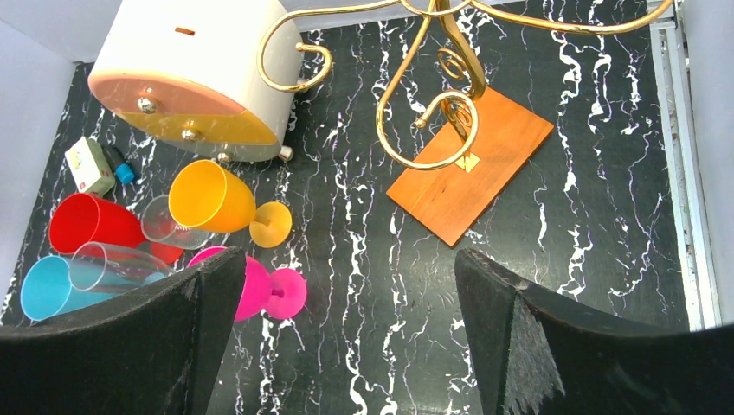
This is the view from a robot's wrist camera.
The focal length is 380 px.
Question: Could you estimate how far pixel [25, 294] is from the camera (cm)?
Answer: 47.9 cm.

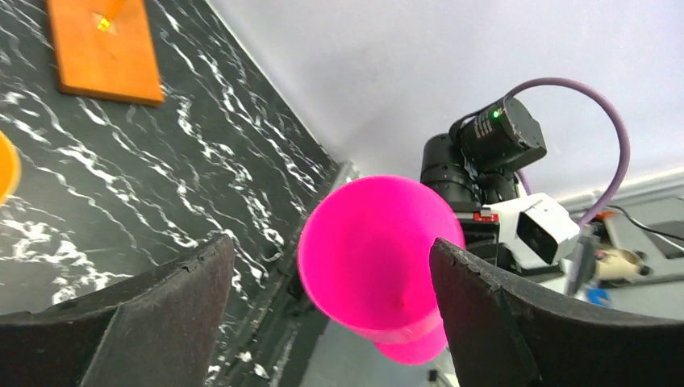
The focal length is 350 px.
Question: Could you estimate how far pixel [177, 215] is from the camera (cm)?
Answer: 49.2 cm.

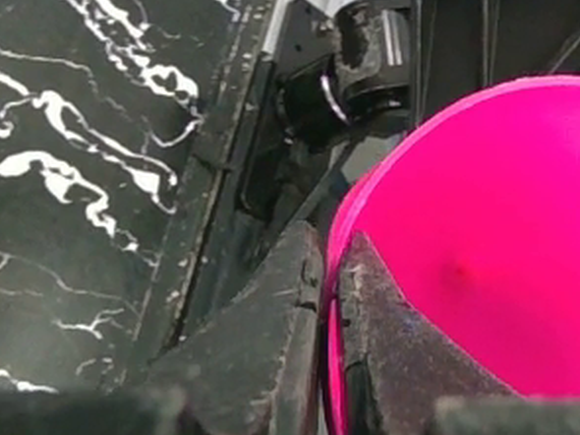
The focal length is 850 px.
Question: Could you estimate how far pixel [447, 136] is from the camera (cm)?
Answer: 14.0 cm.

